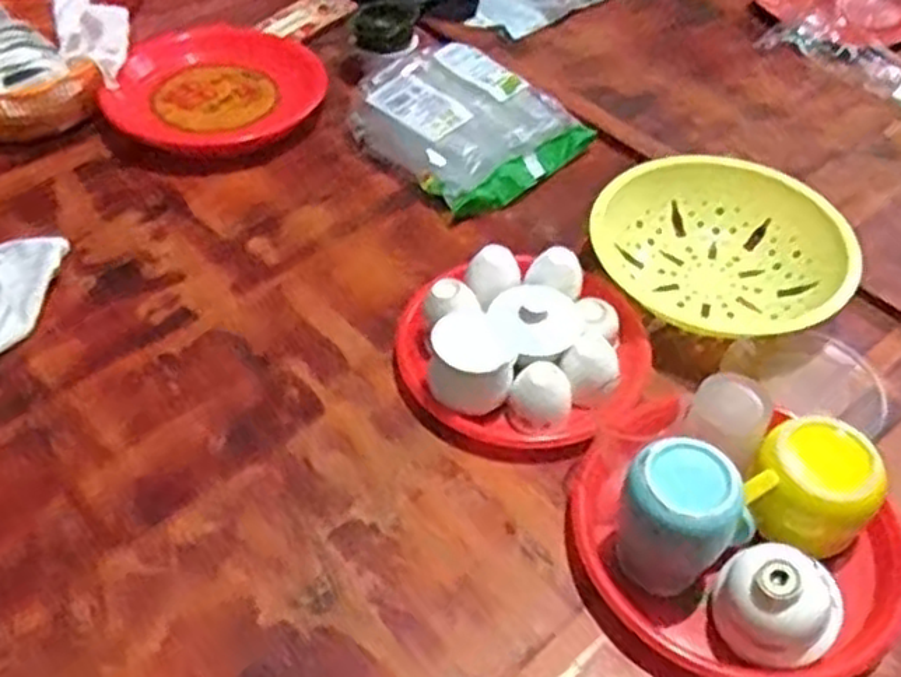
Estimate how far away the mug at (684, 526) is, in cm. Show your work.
Edges: (676, 436), (676, 596)
Real size ≈ 11.8 cm
Size in pixels = 596 - 436 = 160 px
Focal length ≈ 910 px
Depth = focal length · real size / size in pixels = 910 · 11.8 / 160 = 67.1 cm
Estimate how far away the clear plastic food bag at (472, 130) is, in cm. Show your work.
Edges: (380, 68), (535, 185)
Real size ≈ 22.4 cm
Size in pixels = √((535 - 380)² + (185 - 68)²) = 194 px
Depth = focal length · real size / size in pixels = 910 · 22.4 / 194 = 105.1 cm
